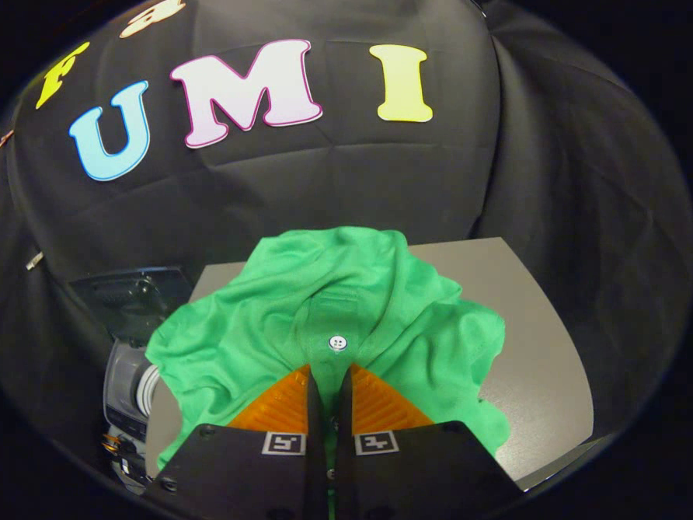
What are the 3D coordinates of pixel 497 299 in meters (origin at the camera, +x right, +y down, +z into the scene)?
(0.166, 0.049, 0.241)

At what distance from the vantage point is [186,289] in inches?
13.31

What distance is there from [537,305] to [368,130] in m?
0.612

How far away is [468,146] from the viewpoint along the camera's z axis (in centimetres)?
65.9

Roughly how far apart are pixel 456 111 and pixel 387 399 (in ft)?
2.665

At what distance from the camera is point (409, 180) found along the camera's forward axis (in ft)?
2.362

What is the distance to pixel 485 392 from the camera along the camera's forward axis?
16.5 centimetres

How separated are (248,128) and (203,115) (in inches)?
5.23

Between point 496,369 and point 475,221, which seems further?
point 475,221

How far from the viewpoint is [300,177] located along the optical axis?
0.654 m

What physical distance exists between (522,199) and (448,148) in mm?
292

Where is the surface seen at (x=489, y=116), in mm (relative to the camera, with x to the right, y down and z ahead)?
(450, -508, 576)

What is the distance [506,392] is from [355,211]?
2.225 ft

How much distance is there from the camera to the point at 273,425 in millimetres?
75

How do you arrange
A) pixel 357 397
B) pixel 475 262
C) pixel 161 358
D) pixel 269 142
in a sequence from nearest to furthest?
pixel 357 397
pixel 161 358
pixel 475 262
pixel 269 142

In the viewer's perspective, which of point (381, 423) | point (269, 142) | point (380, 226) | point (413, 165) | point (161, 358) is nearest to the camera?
point (381, 423)

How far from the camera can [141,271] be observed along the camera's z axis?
0.326 meters

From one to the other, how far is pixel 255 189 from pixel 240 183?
0.153ft

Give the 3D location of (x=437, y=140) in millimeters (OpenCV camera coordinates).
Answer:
(272, -405, 643)

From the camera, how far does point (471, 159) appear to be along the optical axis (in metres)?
0.691

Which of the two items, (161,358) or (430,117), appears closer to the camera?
(161,358)

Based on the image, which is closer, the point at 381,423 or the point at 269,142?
the point at 381,423

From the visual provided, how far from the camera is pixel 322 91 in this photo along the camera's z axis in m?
0.508
